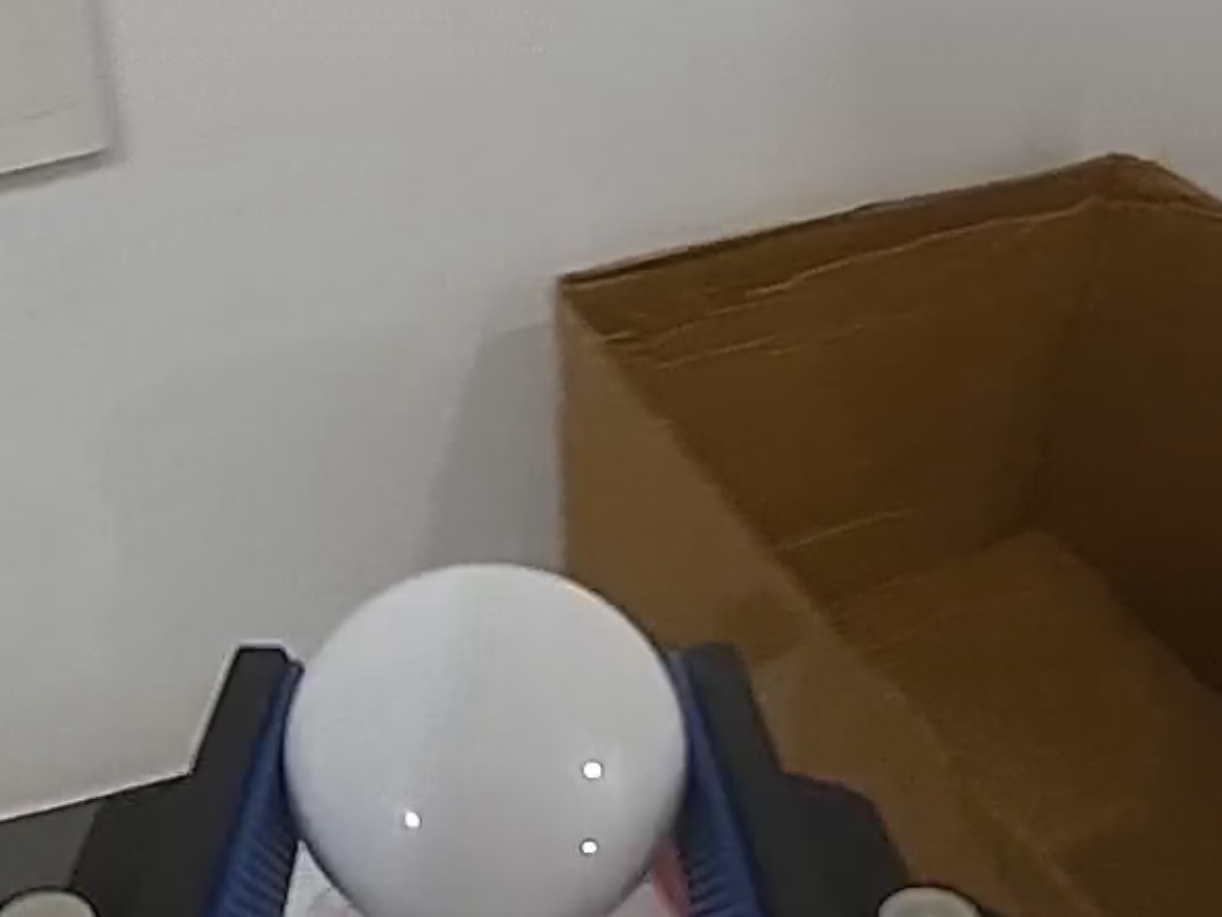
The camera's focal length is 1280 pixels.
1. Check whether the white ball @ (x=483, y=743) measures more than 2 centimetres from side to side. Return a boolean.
True
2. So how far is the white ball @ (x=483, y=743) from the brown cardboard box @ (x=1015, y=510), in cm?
55.9 centimetres
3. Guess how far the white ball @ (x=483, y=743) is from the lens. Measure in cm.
9.9 centimetres
